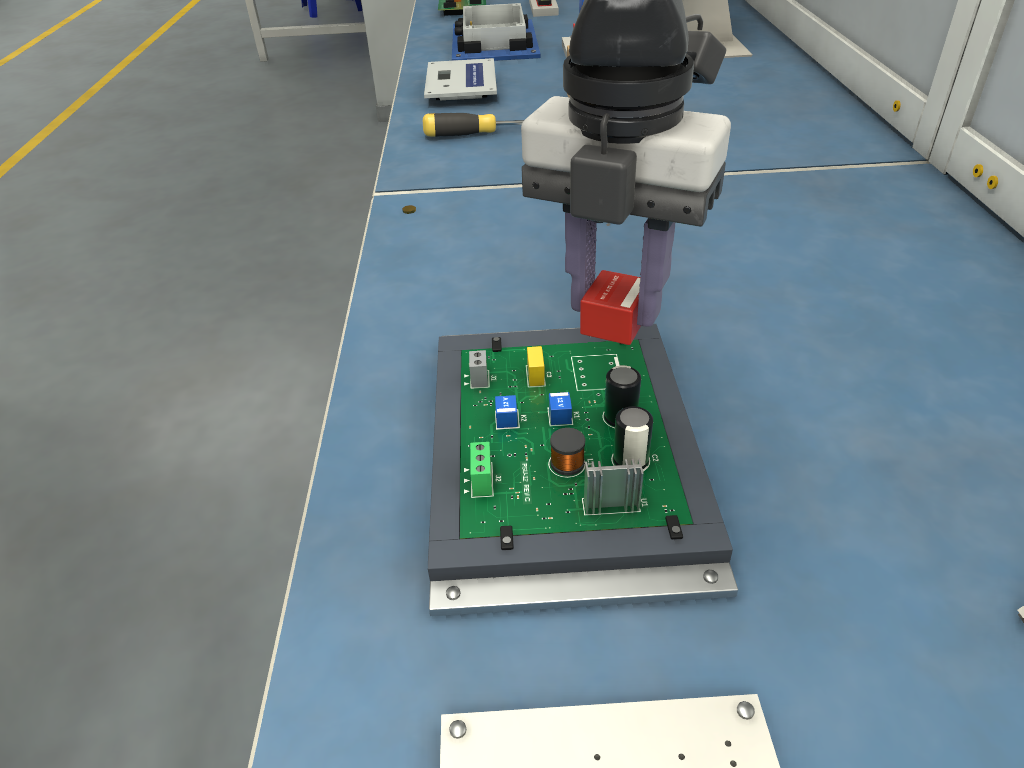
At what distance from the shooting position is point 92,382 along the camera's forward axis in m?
1.95

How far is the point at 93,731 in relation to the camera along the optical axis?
1235 mm

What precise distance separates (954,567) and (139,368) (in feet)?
6.52

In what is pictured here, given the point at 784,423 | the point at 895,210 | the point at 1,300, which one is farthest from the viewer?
the point at 1,300

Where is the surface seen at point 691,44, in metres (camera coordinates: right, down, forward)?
(0.109, -0.206, 0.453)

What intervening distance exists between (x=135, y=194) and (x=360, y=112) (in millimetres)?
1071

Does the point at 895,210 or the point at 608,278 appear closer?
the point at 608,278

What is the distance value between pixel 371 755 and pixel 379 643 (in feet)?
0.22

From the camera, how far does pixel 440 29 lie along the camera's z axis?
148.2cm

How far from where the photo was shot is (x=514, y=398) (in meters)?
0.56

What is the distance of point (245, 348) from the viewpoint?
6.702 ft

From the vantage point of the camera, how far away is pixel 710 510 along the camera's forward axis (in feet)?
1.60

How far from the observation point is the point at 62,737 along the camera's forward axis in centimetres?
122.9

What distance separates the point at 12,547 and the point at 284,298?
0.97 m

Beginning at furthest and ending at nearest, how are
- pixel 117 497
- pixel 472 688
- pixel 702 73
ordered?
1. pixel 117 497
2. pixel 702 73
3. pixel 472 688

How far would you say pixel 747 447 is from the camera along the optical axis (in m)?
0.56

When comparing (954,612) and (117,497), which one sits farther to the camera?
(117,497)

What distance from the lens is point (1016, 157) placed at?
0.78 metres

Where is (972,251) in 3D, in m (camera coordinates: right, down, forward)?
(0.470, -0.135, 0.762)

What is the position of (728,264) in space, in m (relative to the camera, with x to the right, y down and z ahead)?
(0.221, -0.122, 0.762)

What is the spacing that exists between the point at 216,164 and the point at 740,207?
2.70m

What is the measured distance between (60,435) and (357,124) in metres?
2.00

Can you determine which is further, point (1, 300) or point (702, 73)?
point (1, 300)
